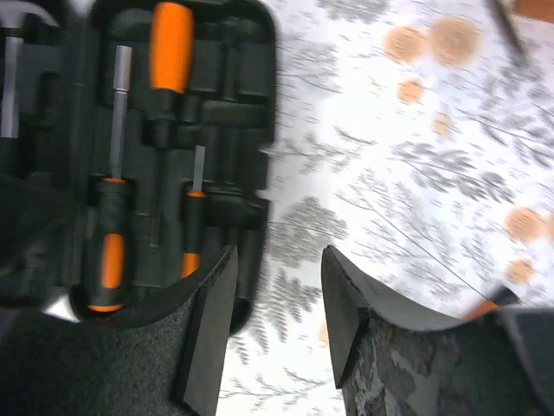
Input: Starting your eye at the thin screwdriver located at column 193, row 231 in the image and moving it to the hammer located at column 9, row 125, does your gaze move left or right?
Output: Left
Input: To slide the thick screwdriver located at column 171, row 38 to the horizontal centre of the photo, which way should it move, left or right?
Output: Right
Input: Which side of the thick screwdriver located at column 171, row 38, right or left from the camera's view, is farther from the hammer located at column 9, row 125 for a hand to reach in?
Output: Right
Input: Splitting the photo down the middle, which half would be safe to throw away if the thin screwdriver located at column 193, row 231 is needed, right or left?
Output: Right
